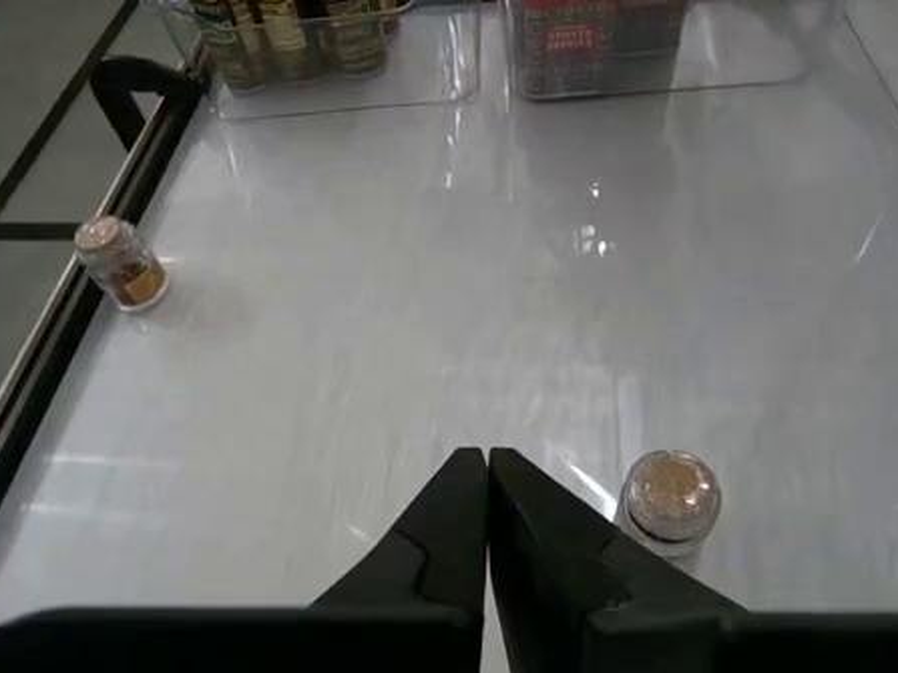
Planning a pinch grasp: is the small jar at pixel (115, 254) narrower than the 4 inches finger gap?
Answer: Yep
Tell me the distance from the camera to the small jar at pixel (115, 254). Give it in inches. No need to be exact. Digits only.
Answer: 16
